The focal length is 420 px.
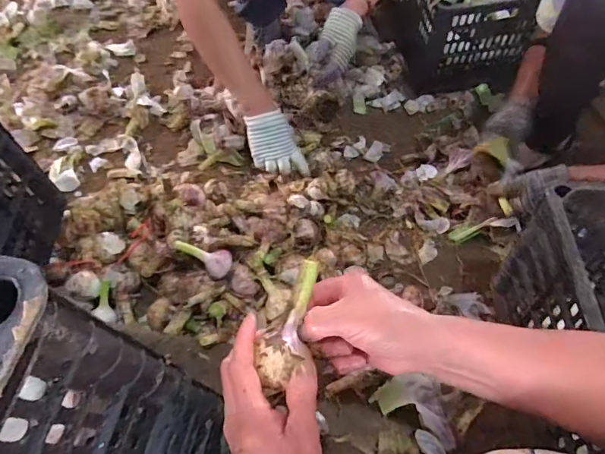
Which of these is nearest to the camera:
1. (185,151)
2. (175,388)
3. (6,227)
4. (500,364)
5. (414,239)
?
(500,364)

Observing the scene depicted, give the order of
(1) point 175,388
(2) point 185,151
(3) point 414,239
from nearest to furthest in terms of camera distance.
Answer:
1. (1) point 175,388
2. (3) point 414,239
3. (2) point 185,151

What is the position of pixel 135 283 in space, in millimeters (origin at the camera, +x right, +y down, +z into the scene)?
(-278, 95, 723)

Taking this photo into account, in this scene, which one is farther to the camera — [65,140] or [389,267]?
[65,140]

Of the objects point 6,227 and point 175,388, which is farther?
point 6,227

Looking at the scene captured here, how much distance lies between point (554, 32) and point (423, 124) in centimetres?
32.9

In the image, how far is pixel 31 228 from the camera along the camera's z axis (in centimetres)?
69.8

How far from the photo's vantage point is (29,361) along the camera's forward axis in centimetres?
19.3

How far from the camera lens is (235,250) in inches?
27.10

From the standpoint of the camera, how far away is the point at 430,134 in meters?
0.925

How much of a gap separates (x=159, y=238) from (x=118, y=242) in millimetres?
68

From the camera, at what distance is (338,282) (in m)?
0.344

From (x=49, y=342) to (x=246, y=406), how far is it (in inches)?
5.19

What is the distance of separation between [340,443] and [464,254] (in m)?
0.389

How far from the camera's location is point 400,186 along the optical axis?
0.849m

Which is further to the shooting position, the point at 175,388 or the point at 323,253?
the point at 323,253

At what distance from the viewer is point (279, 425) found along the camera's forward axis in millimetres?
287

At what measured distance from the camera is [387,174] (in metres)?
0.857

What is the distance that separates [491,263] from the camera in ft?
2.349

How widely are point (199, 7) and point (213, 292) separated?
47.6cm

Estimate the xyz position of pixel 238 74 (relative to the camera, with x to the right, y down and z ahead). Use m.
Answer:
(-0.114, -0.276, 0.770)

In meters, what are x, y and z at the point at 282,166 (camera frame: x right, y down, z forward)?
(-0.036, -0.113, 0.793)

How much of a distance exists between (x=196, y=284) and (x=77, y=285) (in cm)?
18.8
